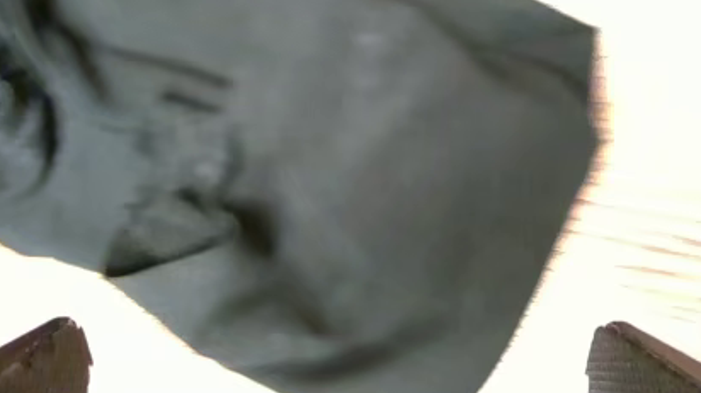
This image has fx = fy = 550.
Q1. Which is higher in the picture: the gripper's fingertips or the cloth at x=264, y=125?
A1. the cloth at x=264, y=125

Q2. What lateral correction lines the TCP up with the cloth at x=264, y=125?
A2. left 0.034 m

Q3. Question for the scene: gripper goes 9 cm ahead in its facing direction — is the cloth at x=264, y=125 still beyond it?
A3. yes

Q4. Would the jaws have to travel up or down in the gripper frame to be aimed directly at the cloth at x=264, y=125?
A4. down

